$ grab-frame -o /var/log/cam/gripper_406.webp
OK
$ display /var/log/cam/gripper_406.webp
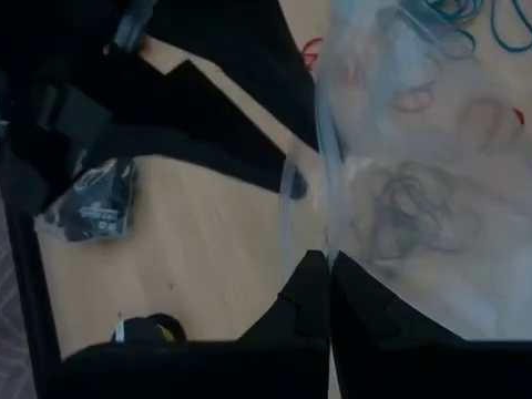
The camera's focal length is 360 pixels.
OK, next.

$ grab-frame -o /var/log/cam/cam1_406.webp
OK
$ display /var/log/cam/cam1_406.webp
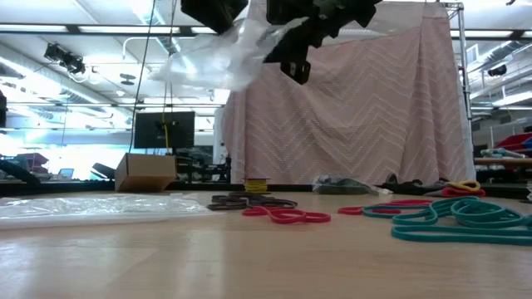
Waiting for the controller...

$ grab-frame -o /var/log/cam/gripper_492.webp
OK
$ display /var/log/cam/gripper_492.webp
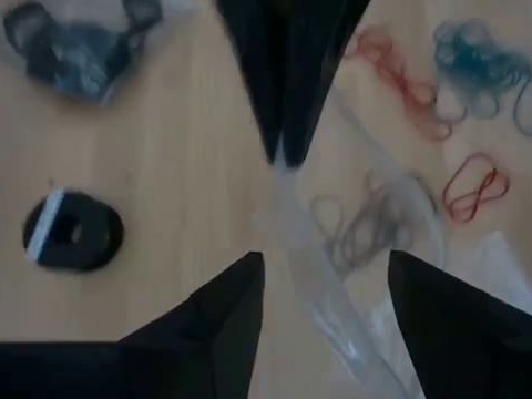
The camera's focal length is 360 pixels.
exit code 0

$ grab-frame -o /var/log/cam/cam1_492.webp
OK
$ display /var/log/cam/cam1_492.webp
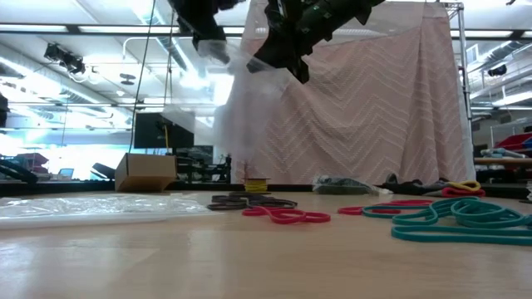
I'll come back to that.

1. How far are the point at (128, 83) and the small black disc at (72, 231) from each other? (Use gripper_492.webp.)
It comes to 15.8cm.
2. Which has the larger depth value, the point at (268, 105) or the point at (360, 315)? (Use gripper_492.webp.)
The point at (360, 315), I'd say.
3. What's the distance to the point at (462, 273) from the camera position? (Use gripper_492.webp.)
Looks like 32.1cm.
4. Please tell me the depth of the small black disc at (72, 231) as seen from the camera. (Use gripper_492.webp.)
It's about 31.6cm away.
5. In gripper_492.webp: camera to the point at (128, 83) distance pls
37.6cm from the camera.
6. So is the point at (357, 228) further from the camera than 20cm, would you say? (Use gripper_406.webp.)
Yes.
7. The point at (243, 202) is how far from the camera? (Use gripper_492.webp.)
34.3cm or so.
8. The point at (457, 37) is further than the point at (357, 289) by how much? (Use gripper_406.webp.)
24.8cm farther.
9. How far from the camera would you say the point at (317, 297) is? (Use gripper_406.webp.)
7.3cm.
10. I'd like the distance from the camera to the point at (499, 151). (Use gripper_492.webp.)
The depth is 35.0cm.
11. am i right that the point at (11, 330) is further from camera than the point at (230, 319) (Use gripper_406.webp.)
Yes.
